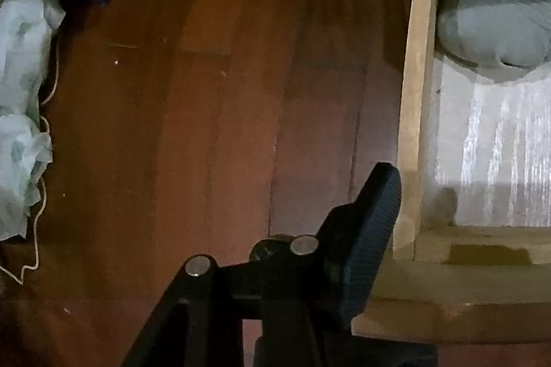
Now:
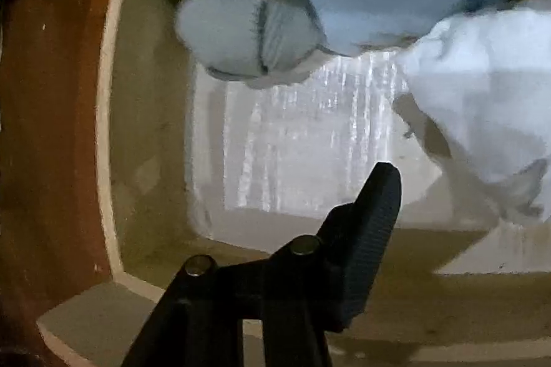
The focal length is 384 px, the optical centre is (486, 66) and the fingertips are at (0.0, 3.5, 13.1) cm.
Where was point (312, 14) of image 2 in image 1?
out of view
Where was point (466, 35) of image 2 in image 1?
out of view
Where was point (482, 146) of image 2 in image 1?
out of view
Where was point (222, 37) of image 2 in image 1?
[514, 35]
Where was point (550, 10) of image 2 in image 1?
out of view
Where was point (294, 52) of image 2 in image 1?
out of view
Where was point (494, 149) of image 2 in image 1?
out of view
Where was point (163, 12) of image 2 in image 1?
[434, 19]
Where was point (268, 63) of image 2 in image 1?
[545, 56]
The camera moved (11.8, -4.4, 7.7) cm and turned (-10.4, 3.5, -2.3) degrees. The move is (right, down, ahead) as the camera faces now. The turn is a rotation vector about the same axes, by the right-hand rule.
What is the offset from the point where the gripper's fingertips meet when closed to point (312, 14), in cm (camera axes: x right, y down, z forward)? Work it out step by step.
Same point in image 1: out of view, so can't triangulate
Depth by eye ~ 15.5 cm
Right of the camera ~ -7.7 cm
Down from the camera ~ -2.3 cm
From the fingertips = (right, down, depth) - fingertips = (-7.7, -2.3, 15.5) - (0.0, 3.5, 13.1) = (-7.7, -5.8, 2.4) cm
Between the fingers? no
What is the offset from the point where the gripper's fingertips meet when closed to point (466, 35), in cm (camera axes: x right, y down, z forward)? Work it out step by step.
Same point in image 1: out of view, so can't triangulate
Depth by eye ~ 13.7 cm
Right of the camera = (x - centre x) * depth / focal length = (466 - 486) * 13.7 / 384 = -0.7 cm
Down from the camera = (y - centre y) * depth / focal length = (35 - 66) * 13.7 / 384 = -1.1 cm
From the fingertips = (right, down, depth) - fingertips = (-0.7, -1.1, 13.7) - (0.0, 3.5, 13.1) = (-0.7, -4.6, 0.6) cm
Between the fingers? no
